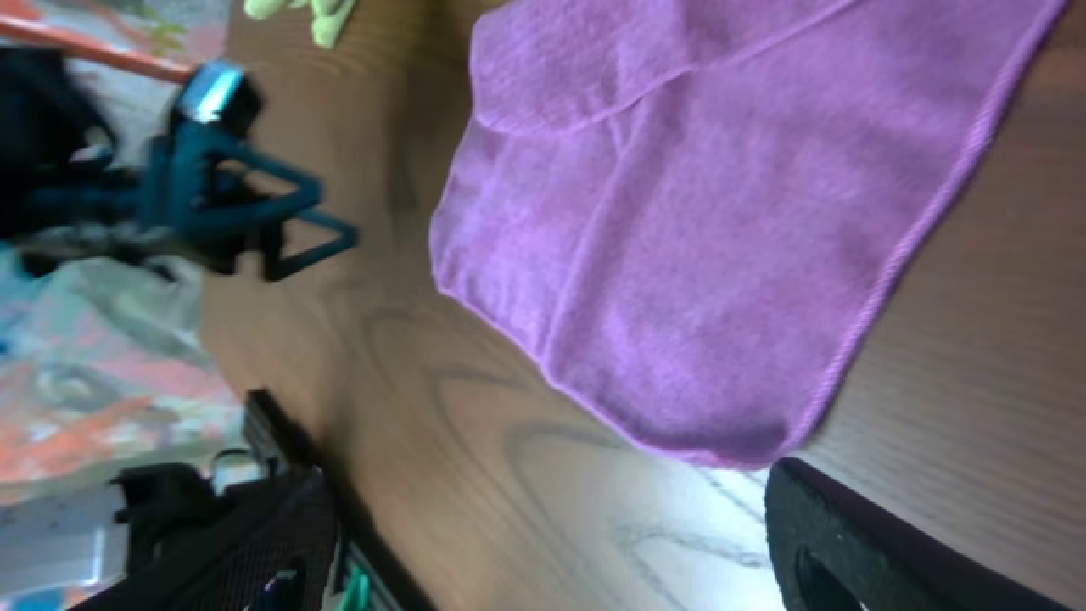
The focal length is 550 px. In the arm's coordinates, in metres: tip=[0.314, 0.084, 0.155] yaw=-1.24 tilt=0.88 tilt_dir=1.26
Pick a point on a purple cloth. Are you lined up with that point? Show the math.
Purple cloth: at (722, 146)
Where the gripper would land, going straight down: (836, 408)
Error right in the image ≈ -0.045 m
Error up in the image ≈ 0.113 m
Image right, in the arm's axes = (cos(yaw), sin(yaw)) = (cos(-1.24), sin(-1.24)) = (0.325, -0.946)
Image up, in the arm's axes = (-sin(yaw), cos(yaw)) = (0.946, 0.325)
Move = error right × image right + error up × image up = -0.045 × (0.325, -0.946) + 0.113 × (0.946, 0.325) = (0.092, 0.079) m
Target = tip + move = (0.314, 0.084) + (0.092, 0.079) = (0.406, 0.163) m
Length of the move = √(0.092² + 0.079²) = 0.121 m
Lined up (within 0.02 m)? 0.121 ≥ 0.02, so no
